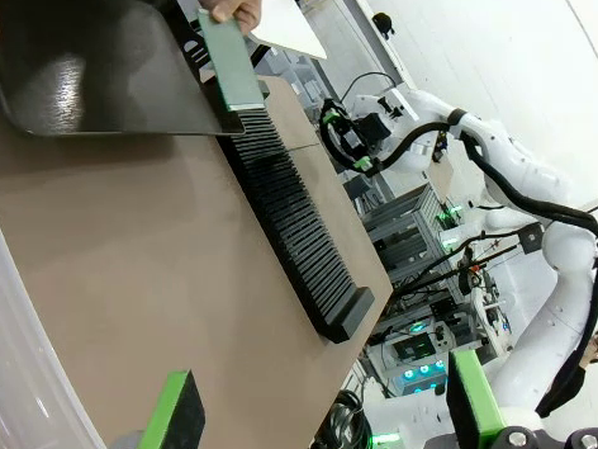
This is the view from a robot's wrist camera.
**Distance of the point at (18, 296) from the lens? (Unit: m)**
0.254

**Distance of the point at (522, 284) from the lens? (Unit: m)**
2.505

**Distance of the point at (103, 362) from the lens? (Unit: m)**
0.395

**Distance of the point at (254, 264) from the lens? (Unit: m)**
0.674

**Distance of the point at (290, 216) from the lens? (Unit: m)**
0.790

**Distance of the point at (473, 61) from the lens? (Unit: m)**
3.873

